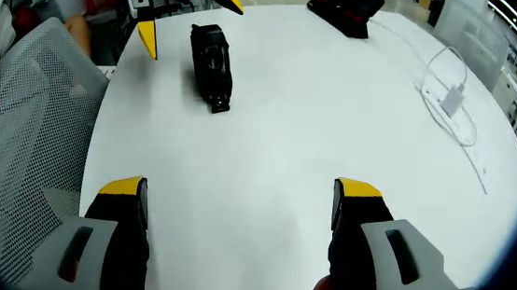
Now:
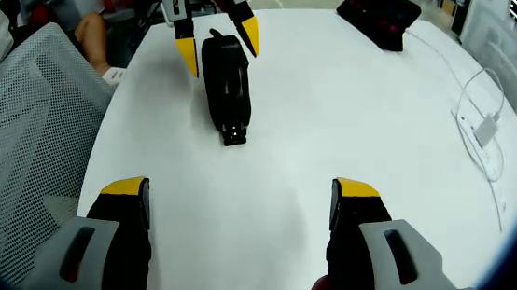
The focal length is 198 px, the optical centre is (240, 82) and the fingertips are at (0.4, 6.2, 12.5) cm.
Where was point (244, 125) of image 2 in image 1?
[228, 96]
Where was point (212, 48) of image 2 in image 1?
[199, 34]
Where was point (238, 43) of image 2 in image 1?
[220, 29]
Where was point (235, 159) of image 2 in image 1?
[221, 127]
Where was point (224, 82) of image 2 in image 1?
[210, 59]
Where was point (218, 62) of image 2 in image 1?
[204, 44]
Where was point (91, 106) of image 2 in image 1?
[88, 98]
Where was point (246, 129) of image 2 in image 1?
[229, 99]
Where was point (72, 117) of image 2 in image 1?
[69, 109]
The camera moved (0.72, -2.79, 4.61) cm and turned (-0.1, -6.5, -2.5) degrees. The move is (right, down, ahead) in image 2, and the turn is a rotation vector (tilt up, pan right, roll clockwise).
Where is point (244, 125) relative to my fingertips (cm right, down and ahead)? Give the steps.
Same point in image 1: (228, 96)
Lens distortion: small
Without the rotation = (228, 96) rotated by (0.1, 6.5, 2.5) degrees = (250, 96)
Shift in y = 96 - 125 = -29 px
Pixels from centre = 96 - 82 = 14 px
Depth = (focal length * move down - pixels from centre * move ahead) / shift = (198 * (-2.79) - 14 * 4.61) / (-29) = (-552.42 - 64.54) / (-29) = -616.96 / (-29) = 21.3 cm
Right of the camera = (x - centre x) * depth / focal length = (244 - 240) * 21.3 / 198 = 0.4 cm
Down from the camera = (y - centre y) * depth / focal length = (125 - 82) * 21.3 / 198 = 4.6 cm
Offset = (right, down, depth) - fingertips = (0.4, 4.6, 21.3) - (0.4, 6.2, 12.5) = (0.0, -1.6, 8.8) cm
Between the fingers? no
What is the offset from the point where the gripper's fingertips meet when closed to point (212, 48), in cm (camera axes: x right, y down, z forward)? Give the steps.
Same point in image 1: (199, 34)
Lens distortion: too large to triangulate
Depth: about 20.1 cm
Right of the camera = (x - centre x) * depth / focal length = (212 - 240) * 20.1 / 198 = -2.8 cm
Down from the camera = (y - centre y) * depth / focal length = (48 - 82) * 20.1 / 198 = -3.5 cm
Offset = (right, down, depth) - fingertips = (-2.8, -3.5, 20.1) - (0.4, 6.2, 12.5) = (-3.2, -9.7, 7.6) cm
Between the fingers? no
